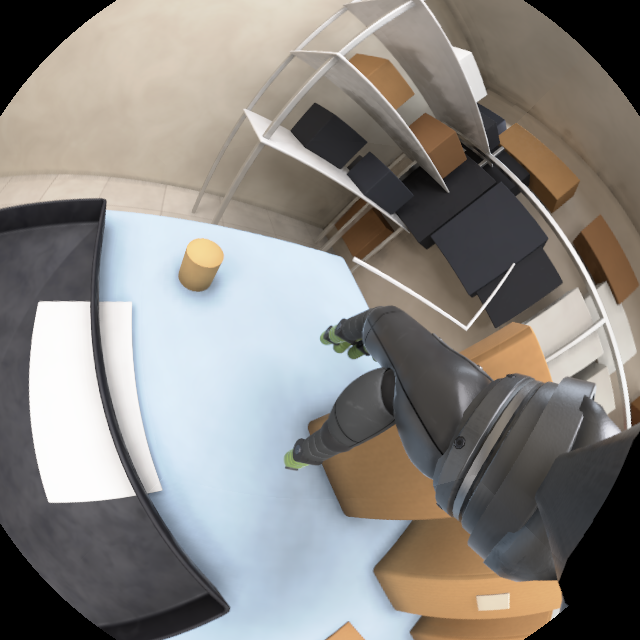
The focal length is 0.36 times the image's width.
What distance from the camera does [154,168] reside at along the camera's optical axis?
44.19 inches

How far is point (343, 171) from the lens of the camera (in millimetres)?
1221

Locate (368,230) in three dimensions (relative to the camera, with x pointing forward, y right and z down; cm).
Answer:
(181.1, 41.2, -76.0)

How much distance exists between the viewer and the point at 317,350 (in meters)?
0.403

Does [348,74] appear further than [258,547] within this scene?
Yes

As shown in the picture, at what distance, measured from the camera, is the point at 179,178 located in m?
1.317

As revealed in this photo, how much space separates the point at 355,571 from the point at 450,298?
5.989 ft

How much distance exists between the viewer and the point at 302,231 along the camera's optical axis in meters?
2.239

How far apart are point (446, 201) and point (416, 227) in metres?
0.300

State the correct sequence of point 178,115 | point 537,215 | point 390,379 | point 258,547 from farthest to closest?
point 537,215, point 178,115, point 258,547, point 390,379

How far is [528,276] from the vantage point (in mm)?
924

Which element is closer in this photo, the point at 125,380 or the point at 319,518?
the point at 125,380

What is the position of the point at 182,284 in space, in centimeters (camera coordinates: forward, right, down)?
(28.6, -19.8, -5.1)

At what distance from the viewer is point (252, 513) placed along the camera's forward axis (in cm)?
19.0

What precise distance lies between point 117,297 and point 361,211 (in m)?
1.808

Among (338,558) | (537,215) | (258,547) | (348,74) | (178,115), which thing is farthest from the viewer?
(537,215)

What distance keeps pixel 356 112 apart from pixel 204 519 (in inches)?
88.98

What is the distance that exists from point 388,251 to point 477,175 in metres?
1.087

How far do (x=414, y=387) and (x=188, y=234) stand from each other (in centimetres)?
40.8

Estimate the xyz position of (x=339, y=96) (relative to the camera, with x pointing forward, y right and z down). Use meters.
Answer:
(1.135, 0.148, -1.692)

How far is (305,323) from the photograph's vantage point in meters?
0.418

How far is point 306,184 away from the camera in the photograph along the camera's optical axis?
1906 millimetres

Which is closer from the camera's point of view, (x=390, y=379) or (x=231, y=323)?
(x=390, y=379)
